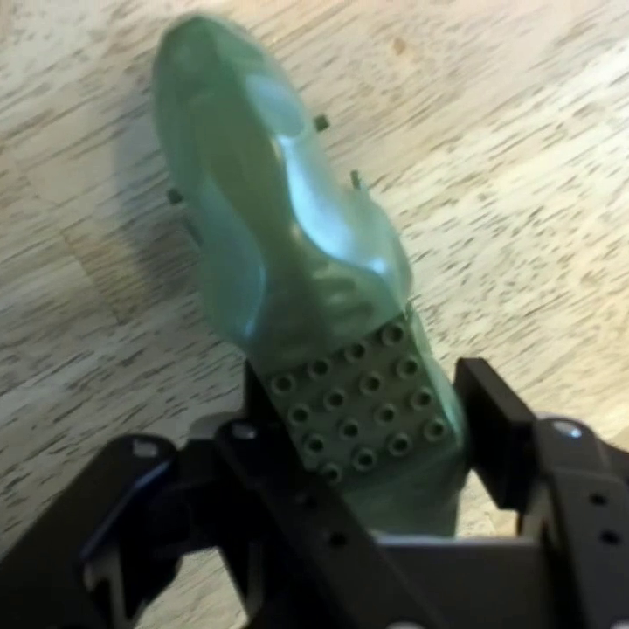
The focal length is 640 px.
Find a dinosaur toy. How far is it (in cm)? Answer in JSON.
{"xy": [273, 200], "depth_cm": 12.1}
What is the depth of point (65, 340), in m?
0.17
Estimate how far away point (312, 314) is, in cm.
12.5
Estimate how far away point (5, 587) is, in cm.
8.5
